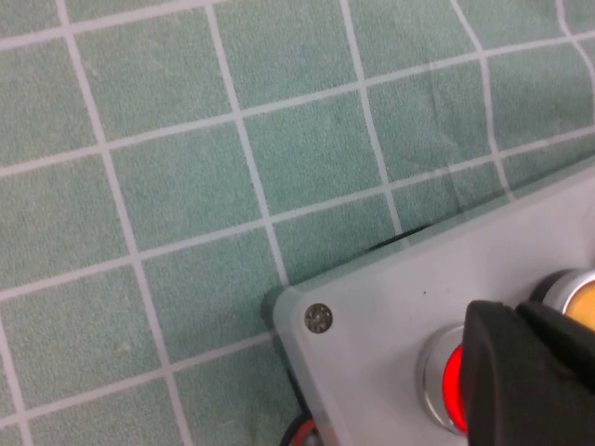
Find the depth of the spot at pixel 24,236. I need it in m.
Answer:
0.186 m.
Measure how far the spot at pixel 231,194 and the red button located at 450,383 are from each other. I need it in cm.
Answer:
10.3 cm.
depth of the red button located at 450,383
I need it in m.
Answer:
0.126 m.
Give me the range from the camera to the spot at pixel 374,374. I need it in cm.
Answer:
13.5 cm.
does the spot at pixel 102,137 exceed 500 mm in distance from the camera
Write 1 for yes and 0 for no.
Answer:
0
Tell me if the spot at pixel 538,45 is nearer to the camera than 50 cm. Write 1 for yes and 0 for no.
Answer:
1
